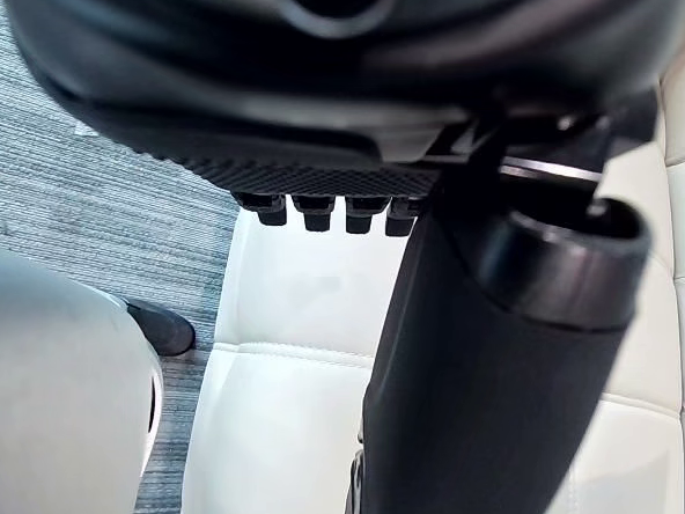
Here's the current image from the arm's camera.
Depth of the spot at (132,167) from the viewer?
Answer: 58.2 centimeters
Quick one: depth of the spot at (635,484)?
Answer: 35.9 centimeters
Distance of the spot at (17,317) from the lens?
Answer: 16.8 centimeters
If I'm looking through this camera, how far away is the spot at (250,281)?
Answer: 34.3 centimeters
Does the spot at (502,508) fall at a range of less than 10 centimeters from the camera?
Answer: yes
Estimate depth: the spot at (292,279).
Answer: 27.8 centimeters
What's the z-distance of the spot at (330,402) from the camera?
Answer: 24.1 centimeters
